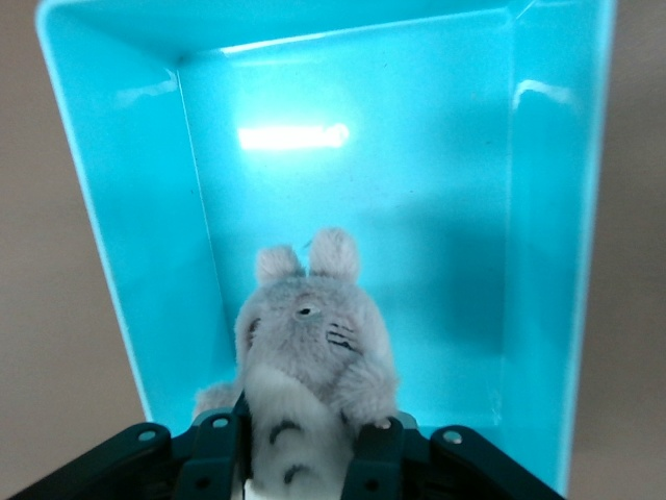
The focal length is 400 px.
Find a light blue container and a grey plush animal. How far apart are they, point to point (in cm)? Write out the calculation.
Light blue container: at (125, 230), depth ≈ 23.0 cm
Grey plush animal: at (313, 344), depth ≈ 12.6 cm
Difference in the image plane ≈ 12.1 cm
Depth difference = 23.0 − 12.6 = 10.4 cm
Straight-line distance = √(difference in the image plane² + depth difference²) = √(12.1² + 10.4²) = 16.0 cm
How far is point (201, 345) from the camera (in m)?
0.301
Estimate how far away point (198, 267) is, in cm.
29.8
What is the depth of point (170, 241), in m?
0.269
